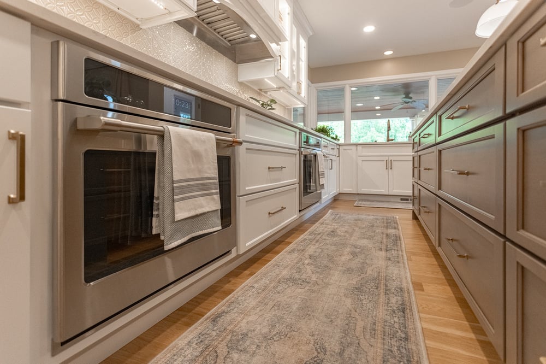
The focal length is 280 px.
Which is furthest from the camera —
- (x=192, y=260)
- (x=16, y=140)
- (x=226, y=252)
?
(x=226, y=252)

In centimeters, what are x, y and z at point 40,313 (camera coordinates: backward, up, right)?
(-64, -30, -52)

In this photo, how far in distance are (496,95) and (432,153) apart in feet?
3.75

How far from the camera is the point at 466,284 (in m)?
1.08

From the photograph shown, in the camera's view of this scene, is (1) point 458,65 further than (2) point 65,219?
Yes

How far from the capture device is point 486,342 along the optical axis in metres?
0.94

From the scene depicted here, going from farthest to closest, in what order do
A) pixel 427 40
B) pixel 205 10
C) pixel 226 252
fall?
pixel 427 40, pixel 205 10, pixel 226 252

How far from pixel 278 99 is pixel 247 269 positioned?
7.68 feet

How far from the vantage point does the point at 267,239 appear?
2.07 metres

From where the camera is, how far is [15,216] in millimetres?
581

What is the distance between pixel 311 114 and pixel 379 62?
1451 millimetres

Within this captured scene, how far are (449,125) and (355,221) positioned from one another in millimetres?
1753

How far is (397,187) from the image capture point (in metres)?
4.54

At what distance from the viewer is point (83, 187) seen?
716 millimetres

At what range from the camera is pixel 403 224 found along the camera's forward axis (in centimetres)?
280

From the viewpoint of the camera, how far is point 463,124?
1.09m

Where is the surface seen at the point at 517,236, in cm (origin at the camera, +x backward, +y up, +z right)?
(-66, -13, 57)

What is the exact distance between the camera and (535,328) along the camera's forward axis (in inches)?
23.3

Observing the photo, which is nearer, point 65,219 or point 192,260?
point 65,219

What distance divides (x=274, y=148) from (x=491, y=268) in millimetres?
1343

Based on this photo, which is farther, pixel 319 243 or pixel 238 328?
pixel 319 243

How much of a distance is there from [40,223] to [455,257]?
1.46 metres

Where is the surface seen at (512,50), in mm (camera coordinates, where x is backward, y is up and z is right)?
(-677, 313, 572)
